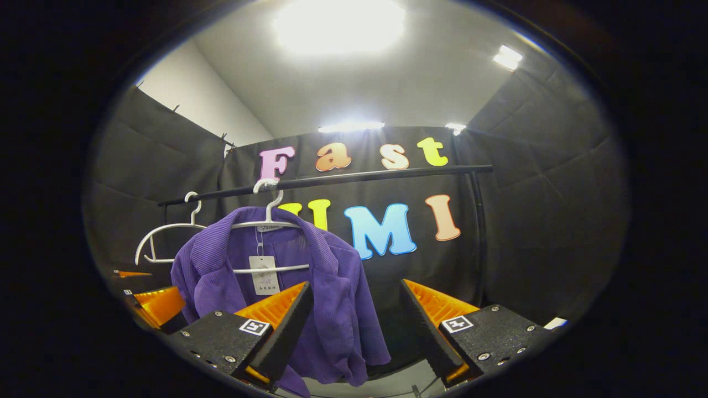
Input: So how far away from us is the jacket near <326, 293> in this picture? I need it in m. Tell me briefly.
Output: Relative to the camera, the jacket near <326, 293> sits at a depth of 0.289 meters.
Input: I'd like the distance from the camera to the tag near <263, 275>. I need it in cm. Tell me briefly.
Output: Along the camera's viewing axis, the tag near <263, 275> is 27.6 centimeters out.
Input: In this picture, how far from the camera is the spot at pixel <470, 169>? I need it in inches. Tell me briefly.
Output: The spot at pixel <470, 169> lies at roughly 11.7 inches from the camera.
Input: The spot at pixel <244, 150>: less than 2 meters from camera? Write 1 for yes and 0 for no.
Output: 1
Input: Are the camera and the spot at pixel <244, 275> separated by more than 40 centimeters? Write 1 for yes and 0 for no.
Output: 0
